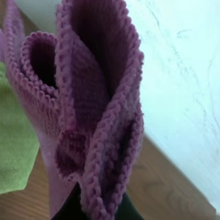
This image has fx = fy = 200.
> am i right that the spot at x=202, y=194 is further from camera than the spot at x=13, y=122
yes
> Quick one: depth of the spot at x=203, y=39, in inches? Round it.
approx. 11 in
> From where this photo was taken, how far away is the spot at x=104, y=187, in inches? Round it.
approx. 3 in
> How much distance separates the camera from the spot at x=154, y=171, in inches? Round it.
approx. 21 in
